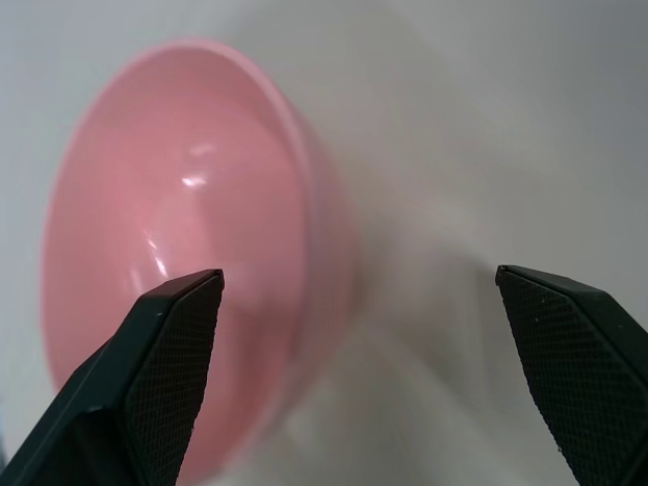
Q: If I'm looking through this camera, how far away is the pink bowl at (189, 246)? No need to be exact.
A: It's roughly 18 centimeters from the lens.
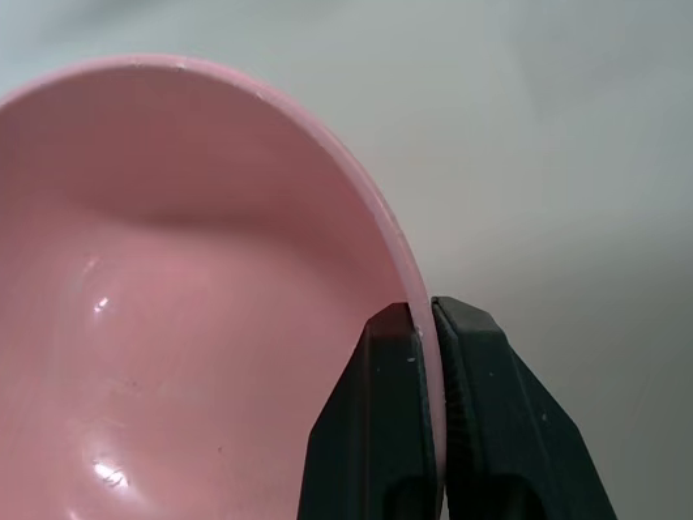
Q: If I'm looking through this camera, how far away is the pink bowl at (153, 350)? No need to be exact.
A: It's roughly 14 centimeters from the lens.
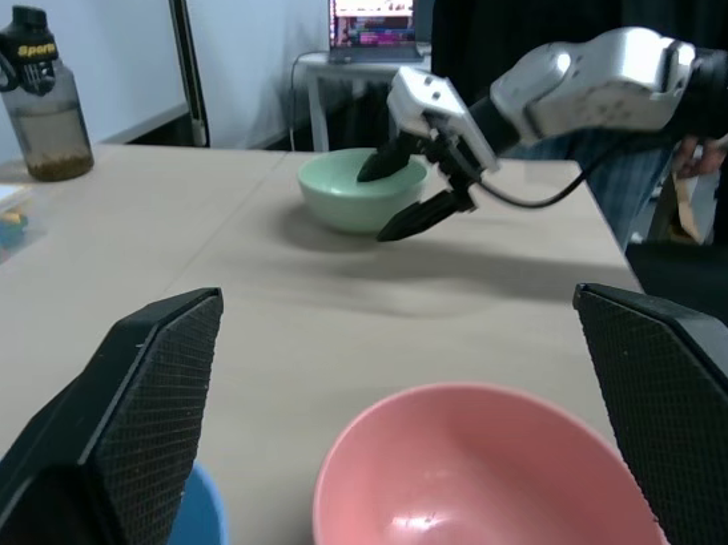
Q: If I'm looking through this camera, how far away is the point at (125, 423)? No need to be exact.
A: It's roughly 6 centimeters from the lens.
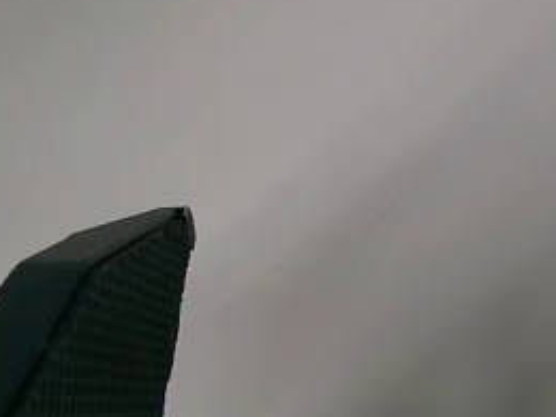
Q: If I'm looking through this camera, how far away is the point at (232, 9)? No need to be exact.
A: It's roughly 30 centimeters from the lens.
